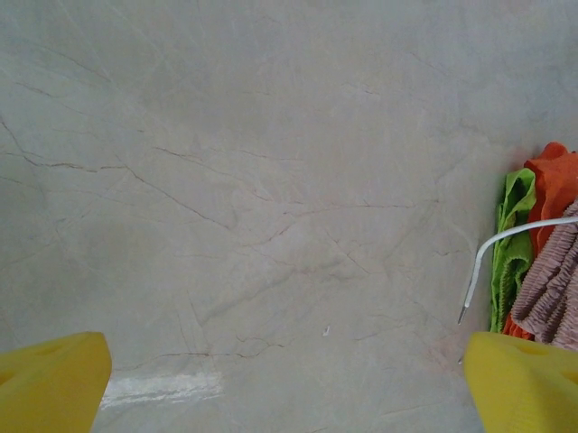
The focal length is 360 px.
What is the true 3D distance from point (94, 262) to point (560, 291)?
About 40.5 cm.
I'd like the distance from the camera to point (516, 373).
Close to 7.5 cm.
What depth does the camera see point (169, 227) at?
Close to 16.8 cm.
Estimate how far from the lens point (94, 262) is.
I'd say 14.9 cm.
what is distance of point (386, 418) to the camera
Roughly 29.1 cm from the viewpoint.
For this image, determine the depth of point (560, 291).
It's about 34.3 cm away.
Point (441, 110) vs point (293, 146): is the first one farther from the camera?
Yes.
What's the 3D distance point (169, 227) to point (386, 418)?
About 24.6 cm apart.
